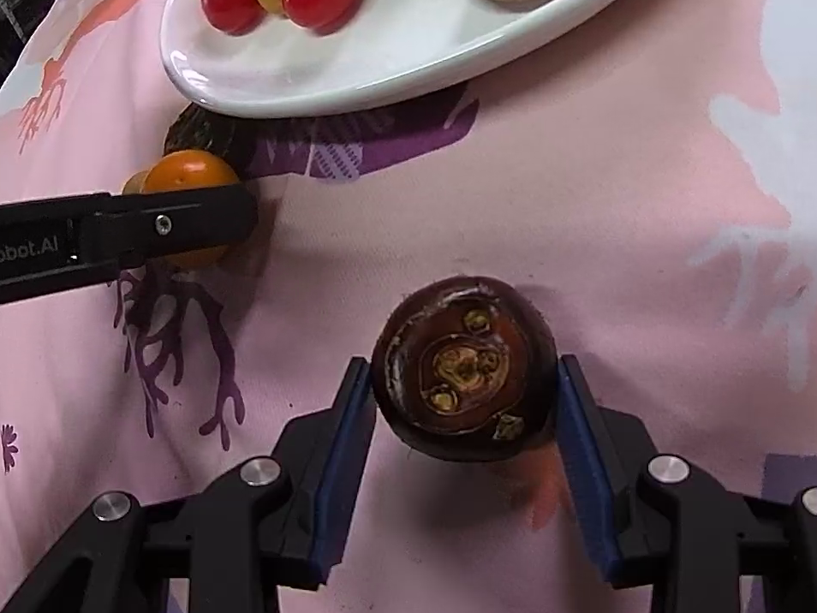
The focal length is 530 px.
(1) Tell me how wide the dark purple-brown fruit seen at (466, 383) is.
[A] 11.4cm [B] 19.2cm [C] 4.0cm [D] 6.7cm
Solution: [C]
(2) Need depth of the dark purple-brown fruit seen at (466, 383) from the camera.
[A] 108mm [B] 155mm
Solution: [A]
